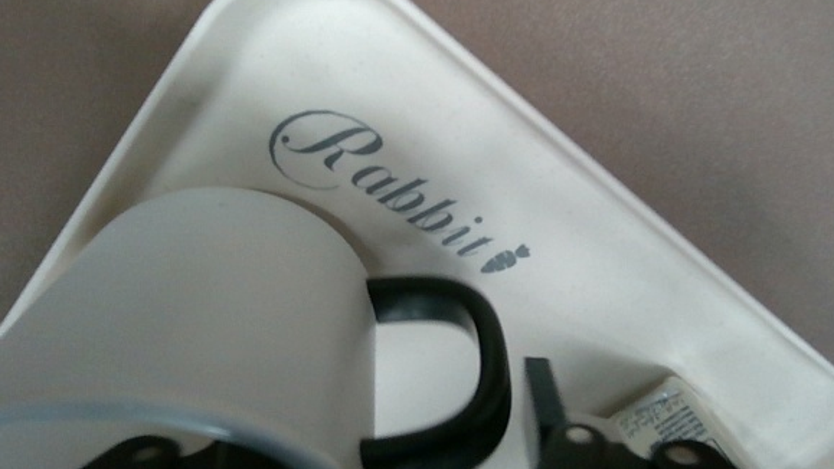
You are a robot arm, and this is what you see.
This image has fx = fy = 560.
Q1. how much to move the arm left or right and up or down so it lines up with the tray at pixel (x=432, y=101)
Report lengths in inches. Round it.
A1. Right: 0in, up: 3in

